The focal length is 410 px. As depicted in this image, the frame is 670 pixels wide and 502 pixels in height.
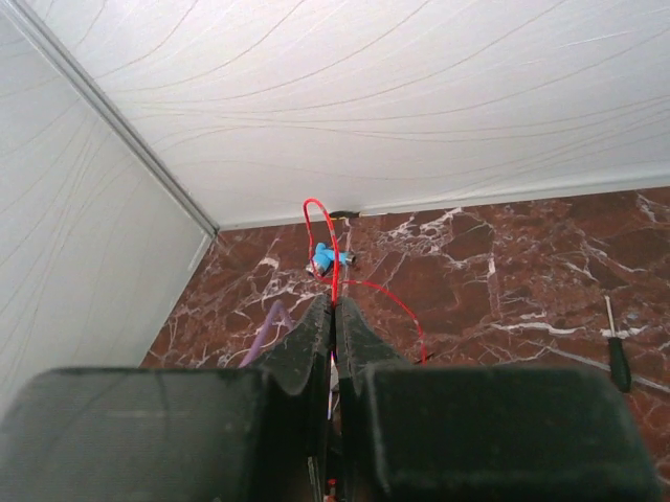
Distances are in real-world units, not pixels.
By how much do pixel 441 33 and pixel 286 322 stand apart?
0.565m

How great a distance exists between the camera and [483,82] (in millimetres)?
637

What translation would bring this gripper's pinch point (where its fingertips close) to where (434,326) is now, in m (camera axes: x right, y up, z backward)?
(0.165, -0.101, -0.524)

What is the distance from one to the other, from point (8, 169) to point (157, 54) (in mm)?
347

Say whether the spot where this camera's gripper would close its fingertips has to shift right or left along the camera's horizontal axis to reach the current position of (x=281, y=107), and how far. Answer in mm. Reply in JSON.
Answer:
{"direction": "left", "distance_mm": 102}

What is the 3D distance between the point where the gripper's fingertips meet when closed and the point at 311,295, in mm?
689

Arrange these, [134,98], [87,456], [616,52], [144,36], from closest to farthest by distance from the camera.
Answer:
[87,456] < [616,52] < [144,36] < [134,98]

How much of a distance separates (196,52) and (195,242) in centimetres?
53.2

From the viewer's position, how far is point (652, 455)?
1.491 ft

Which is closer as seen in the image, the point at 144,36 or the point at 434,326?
the point at 434,326

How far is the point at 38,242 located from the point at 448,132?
803 mm

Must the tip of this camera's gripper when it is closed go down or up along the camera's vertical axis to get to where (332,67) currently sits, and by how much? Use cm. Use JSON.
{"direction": "up", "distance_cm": 33.2}

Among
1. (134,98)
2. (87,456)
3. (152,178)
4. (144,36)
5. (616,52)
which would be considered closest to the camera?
(87,456)

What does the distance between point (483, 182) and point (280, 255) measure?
1.536 ft

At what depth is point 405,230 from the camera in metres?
0.844

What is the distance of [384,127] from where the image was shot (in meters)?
0.755

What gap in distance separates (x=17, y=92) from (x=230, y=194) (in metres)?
0.459

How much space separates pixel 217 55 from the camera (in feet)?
2.398

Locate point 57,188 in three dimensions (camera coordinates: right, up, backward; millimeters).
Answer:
(-567, 132, -822)

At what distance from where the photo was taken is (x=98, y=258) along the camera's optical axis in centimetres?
89.1

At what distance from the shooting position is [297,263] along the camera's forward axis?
0.913 metres

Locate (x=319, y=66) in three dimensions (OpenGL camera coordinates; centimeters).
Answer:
(-3.0, 31.9, -69.3)

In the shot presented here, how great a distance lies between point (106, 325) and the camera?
899mm

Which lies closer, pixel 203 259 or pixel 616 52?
pixel 616 52

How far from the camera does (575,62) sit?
579 mm

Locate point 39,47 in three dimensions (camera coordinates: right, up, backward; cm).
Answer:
(-58.7, 40.7, -79.9)
